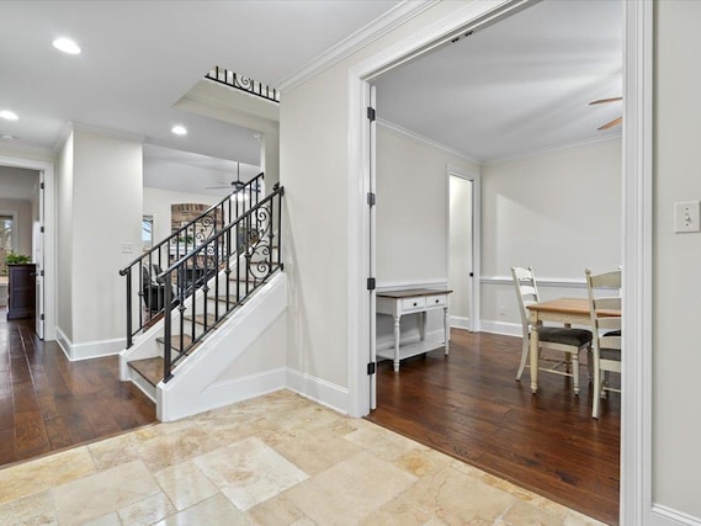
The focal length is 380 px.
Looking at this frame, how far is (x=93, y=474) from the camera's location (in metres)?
1.91

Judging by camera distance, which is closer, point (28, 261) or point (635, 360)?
point (635, 360)

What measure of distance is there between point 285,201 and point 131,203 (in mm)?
2463

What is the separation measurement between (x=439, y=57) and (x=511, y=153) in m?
3.03

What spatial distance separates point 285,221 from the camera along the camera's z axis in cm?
330

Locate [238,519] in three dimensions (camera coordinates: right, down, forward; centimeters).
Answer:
(-48, 109, 160)

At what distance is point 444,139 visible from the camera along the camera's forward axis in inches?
195

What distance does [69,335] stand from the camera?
437cm

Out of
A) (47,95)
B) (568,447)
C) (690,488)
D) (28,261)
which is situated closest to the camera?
(690,488)

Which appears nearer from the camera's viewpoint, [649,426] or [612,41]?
[649,426]

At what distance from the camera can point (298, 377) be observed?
311 cm

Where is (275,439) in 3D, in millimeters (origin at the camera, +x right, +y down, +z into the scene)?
(-461, 1078, 2303)

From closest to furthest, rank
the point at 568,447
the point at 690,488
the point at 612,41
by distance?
1. the point at 690,488
2. the point at 568,447
3. the point at 612,41

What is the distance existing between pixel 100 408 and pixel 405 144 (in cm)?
407

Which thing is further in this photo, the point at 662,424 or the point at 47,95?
the point at 47,95

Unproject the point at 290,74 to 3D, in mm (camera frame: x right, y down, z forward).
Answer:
(-508, -1575, 3155)

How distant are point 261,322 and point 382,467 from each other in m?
1.50

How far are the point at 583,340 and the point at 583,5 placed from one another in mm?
2402

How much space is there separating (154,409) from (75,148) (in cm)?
319

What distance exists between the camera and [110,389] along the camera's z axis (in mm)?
3229

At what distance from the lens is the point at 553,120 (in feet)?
13.8

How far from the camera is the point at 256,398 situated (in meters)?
2.97

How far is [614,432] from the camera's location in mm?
2448
